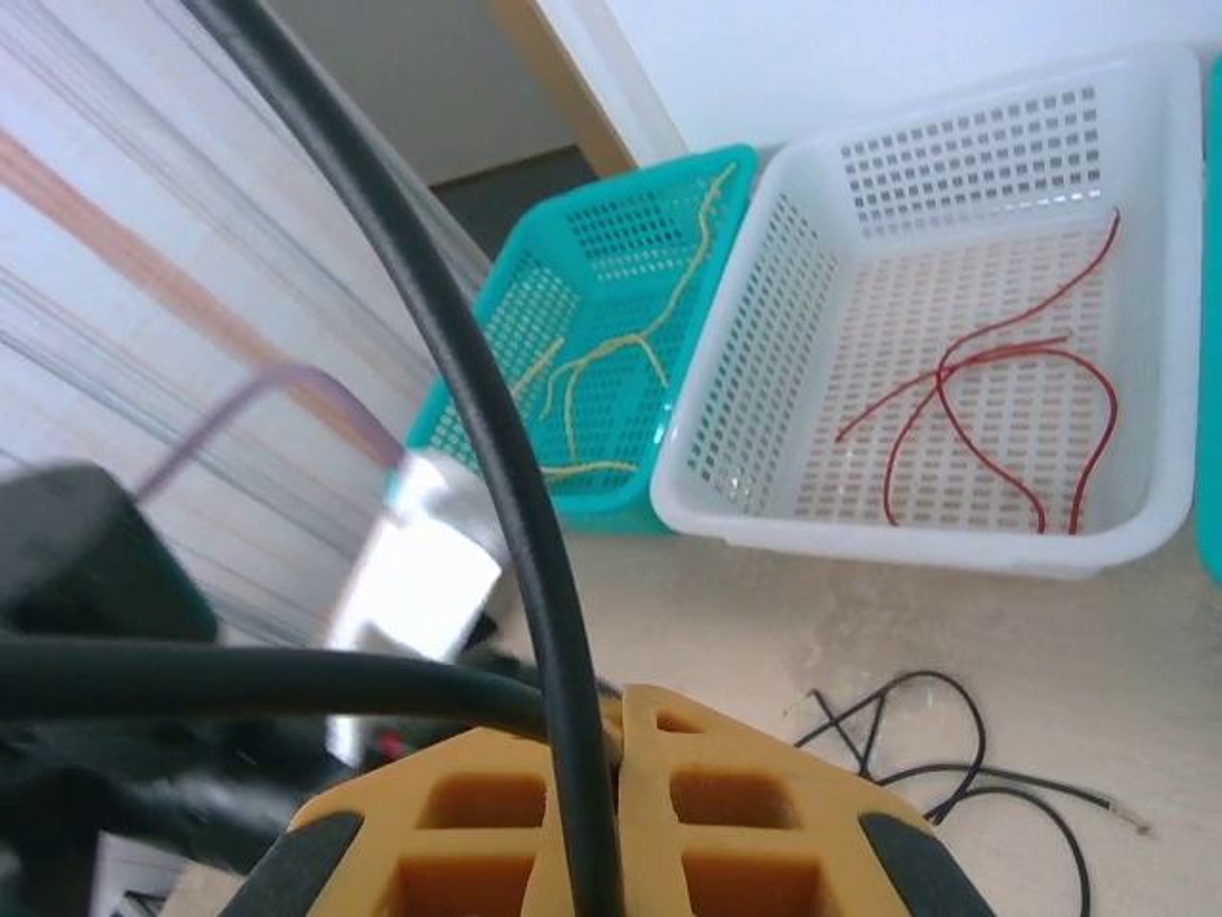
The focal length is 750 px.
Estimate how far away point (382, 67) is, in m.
2.803
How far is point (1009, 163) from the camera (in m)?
0.519
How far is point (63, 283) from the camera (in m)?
0.622
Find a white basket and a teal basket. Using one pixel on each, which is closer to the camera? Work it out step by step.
White basket: pixel (905, 230), depth ≈ 58.6 cm
Teal basket: pixel (592, 266), depth ≈ 77.3 cm
Comparison: 58.6 < 77.3
Closer: white basket
